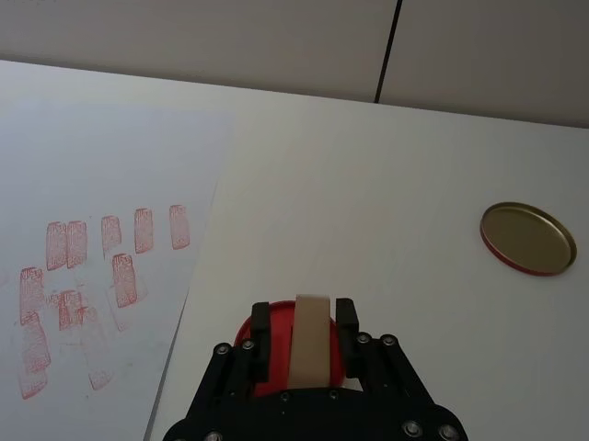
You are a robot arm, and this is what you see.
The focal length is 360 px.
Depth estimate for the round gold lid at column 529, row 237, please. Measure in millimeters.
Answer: It's roughly 268 mm from the lens.
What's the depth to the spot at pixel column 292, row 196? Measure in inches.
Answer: 11.3 in or so.
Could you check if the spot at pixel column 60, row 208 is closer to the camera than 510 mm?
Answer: Yes
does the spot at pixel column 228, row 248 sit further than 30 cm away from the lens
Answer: No
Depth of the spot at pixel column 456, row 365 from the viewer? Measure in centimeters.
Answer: The camera is 21.1 cm from the spot at pixel column 456, row 365.
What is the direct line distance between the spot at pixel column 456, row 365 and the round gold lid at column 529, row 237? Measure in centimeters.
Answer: It's about 12.3 cm.
